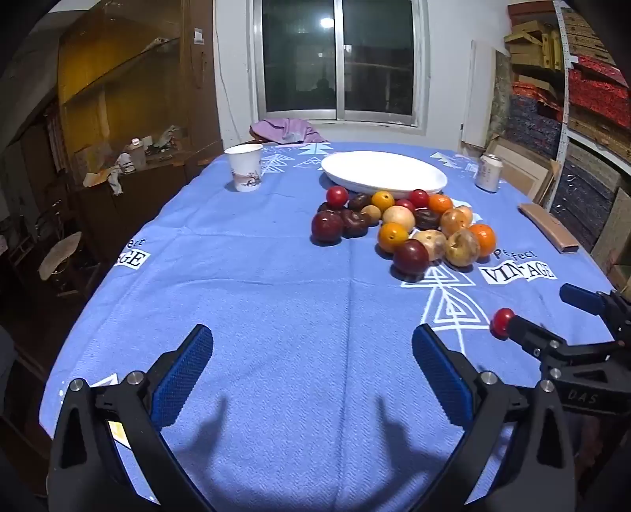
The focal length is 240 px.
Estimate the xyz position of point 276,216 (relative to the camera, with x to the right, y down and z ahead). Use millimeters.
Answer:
(-53, -65, 359)

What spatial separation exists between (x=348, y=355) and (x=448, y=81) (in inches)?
70.24

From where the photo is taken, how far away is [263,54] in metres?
1.179

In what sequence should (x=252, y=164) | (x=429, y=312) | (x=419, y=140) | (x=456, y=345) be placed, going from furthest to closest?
(x=419, y=140) → (x=252, y=164) → (x=429, y=312) → (x=456, y=345)

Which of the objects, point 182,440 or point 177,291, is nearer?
point 182,440

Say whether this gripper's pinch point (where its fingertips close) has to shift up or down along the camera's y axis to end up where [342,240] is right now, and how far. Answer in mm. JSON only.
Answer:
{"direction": "up", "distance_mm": 60}

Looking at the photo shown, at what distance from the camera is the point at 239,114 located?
52.24 inches

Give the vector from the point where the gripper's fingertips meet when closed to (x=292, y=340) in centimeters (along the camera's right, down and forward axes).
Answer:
(-1.6, 3.2, 6.2)

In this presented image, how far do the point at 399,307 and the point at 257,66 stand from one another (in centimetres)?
172.5

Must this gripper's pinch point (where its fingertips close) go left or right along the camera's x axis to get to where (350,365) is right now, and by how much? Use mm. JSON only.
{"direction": "right", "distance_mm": 30}

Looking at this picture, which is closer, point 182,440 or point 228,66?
point 182,440

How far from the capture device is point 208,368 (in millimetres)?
169

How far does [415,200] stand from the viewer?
33.6 centimetres

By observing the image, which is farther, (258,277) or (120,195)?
(120,195)

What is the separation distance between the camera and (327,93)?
136.0cm

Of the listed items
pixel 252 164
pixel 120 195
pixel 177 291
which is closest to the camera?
pixel 177 291

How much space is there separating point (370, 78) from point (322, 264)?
1.624m

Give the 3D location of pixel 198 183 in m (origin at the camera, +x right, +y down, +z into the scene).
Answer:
(-0.257, -0.173, 0.489)

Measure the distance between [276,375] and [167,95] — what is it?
5.447 ft

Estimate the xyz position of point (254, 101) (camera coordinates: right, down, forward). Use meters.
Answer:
(-0.377, -1.053, 1.335)

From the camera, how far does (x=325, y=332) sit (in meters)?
0.198

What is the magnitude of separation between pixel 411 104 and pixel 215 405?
1863mm

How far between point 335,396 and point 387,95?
1.776m

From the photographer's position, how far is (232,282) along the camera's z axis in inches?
9.80

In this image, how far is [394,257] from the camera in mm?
246

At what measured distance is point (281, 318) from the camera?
0.695ft

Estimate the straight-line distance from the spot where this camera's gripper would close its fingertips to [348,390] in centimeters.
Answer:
7.0
